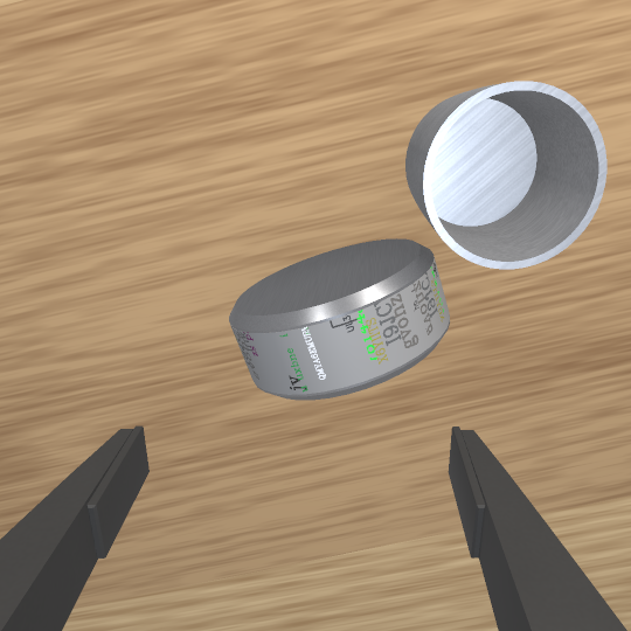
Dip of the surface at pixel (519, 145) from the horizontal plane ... 0 deg
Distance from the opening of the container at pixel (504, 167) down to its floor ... 6.1 cm
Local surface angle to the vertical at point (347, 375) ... 89 deg
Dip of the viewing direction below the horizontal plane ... 71 deg
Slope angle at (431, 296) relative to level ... 59 deg
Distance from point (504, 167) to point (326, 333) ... 12.1 cm
